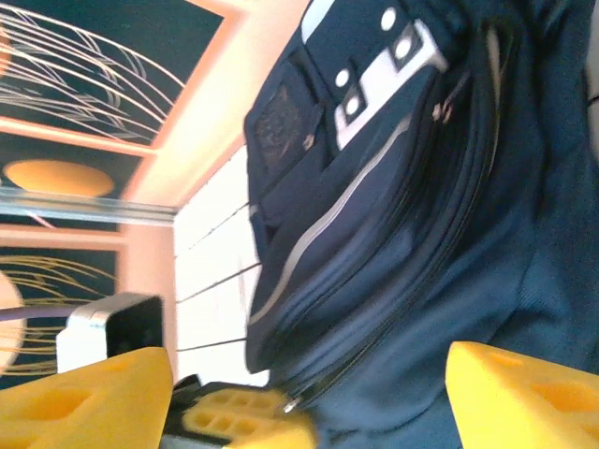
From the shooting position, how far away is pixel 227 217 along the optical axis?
627 millimetres

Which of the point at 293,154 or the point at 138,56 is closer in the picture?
the point at 293,154

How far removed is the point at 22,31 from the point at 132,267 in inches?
21.29

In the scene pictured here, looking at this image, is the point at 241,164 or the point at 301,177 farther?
the point at 241,164

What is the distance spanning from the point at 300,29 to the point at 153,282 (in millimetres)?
676

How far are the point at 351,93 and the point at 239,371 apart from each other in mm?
430

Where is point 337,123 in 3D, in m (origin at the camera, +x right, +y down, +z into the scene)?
(0.035, -0.095, 0.337)

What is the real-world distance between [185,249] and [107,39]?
0.446 metres

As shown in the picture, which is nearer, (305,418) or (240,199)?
(305,418)

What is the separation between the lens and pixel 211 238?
0.675m

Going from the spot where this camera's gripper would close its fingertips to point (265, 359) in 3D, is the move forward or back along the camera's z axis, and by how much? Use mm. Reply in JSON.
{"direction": "forward", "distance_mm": 98}

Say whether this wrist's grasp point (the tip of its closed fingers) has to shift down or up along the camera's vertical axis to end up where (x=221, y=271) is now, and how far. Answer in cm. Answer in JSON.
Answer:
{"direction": "down", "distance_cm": 4.0}

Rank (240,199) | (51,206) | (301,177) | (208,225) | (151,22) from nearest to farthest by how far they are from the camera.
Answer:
(301,177), (151,22), (240,199), (208,225), (51,206)

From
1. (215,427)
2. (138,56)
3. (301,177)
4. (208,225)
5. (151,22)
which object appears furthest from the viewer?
(208,225)

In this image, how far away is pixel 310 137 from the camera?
363mm

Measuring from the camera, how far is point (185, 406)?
0.193m

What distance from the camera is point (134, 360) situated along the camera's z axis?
81 millimetres

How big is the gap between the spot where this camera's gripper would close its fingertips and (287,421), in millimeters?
96

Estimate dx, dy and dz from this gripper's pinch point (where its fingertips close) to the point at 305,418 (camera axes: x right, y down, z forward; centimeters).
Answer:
(0.1, 5.5, 8.0)

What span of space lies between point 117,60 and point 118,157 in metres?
0.245

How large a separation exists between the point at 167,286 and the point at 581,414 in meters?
0.883

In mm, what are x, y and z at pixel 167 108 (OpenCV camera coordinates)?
(-199, -180, 553)

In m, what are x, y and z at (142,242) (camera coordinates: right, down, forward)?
(-0.372, 0.034, 0.876)

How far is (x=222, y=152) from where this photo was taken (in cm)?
67.2

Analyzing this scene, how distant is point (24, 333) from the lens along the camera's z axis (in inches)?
27.57

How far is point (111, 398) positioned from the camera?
6.7 centimetres

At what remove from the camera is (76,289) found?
2.525ft
